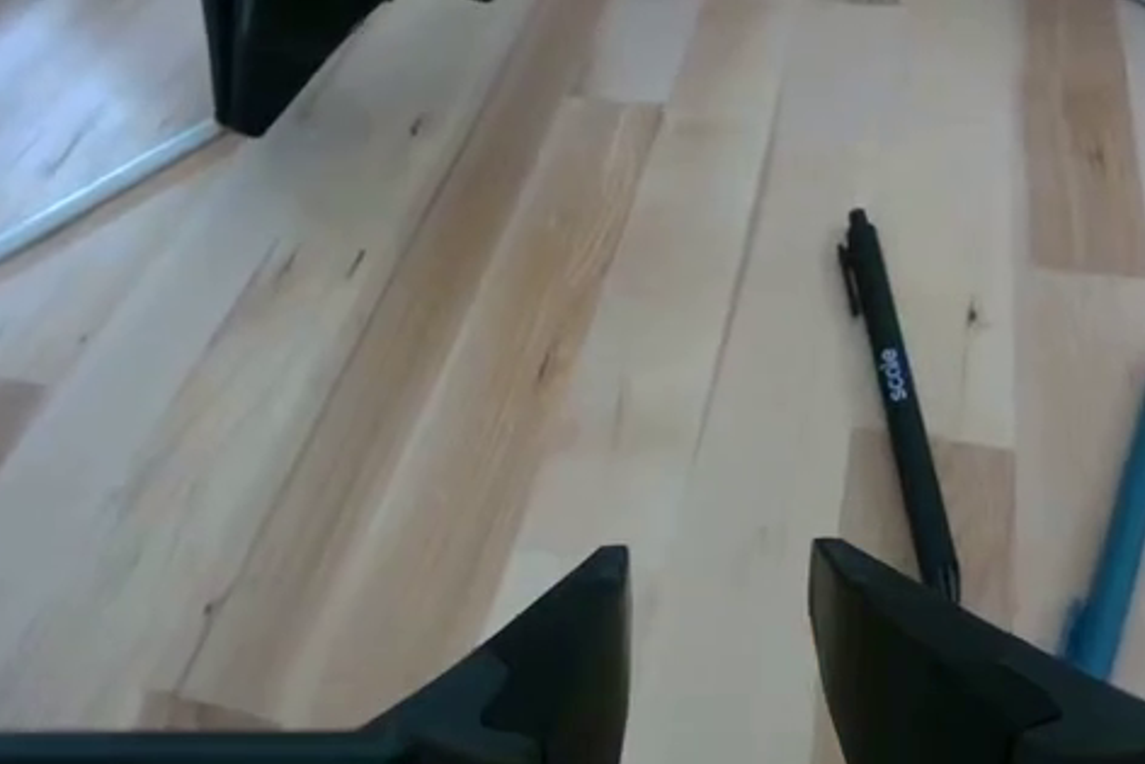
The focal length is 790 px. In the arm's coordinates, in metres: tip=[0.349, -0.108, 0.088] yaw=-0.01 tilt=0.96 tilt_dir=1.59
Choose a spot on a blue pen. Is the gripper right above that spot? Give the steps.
Blue pen: at (1131, 505)
Spot straight below the gripper: (705, 749)
Gap right in the image ≈ 0.117 m
Gap up in the image ≈ 0.057 m
Image right, in the arm's axes = (cos(yaw), sin(yaw)) = (cos(-0.01), sin(-0.01)) = (1.000, -0.010)
Image up, in the arm's axes = (-sin(yaw), cos(yaw)) = (0.010, 1.000)
Move = gap right · image right + gap up · image up = 0.117 · (1.000, -0.010) + 0.057 · (0.010, 1.000) = (0.118, 0.056) m
Goal = tip + move = (0.349, -0.108) + (0.118, 0.056) = (0.467, -0.052) m
Length of the move = √(0.118² + 0.056²) = 0.131 m
Lined up (within 0.02 m)? 0.131 ≥ 0.02, so no
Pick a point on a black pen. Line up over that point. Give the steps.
Black pen: at (896, 403)
Spot straight below the gripper: (705, 749)
Gap right in the image ≈ 0.060 m
Gap up in the image ≈ 0.093 m
Image right, in the arm's axes = (cos(yaw), sin(yaw)) = (cos(-0.01), sin(-0.01)) = (1.000, -0.010)
Image up, in the arm's axes = (-sin(yaw), cos(yaw)) = (0.010, 1.000)
Move = gap right · image right + gap up · image up = 0.060 · (1.000, -0.010) + 0.093 · (0.010, 1.000) = (0.061, 0.092) m
Goal = tip + move = (0.349, -0.108) + (0.061, 0.092) = (0.410, -0.016) m
Length of the move = √(0.061² + 0.092²) = 0.110 m
Lined up to begin with (within 0.02 m)? 0.110 ≥ 0.02, so no
